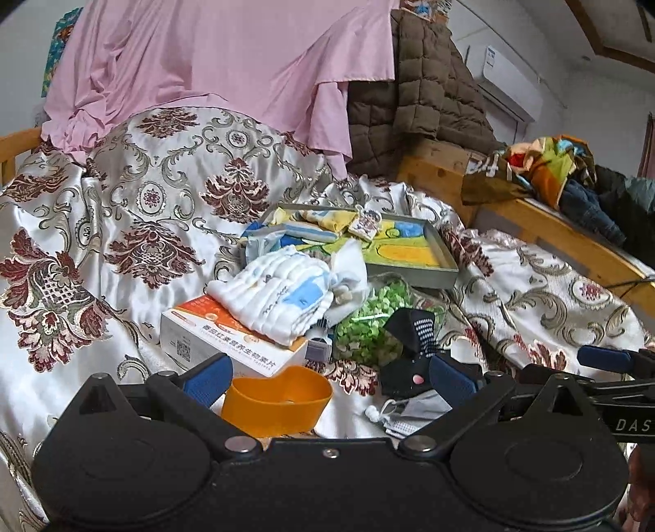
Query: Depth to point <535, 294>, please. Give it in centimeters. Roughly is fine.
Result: 43 centimeters
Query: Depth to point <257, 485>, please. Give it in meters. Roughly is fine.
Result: 0.05 meters
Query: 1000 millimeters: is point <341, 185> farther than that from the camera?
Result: no
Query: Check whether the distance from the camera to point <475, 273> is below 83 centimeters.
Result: yes
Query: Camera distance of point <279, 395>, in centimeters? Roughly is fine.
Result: 24 centimeters
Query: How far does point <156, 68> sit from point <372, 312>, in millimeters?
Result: 1110 millimeters
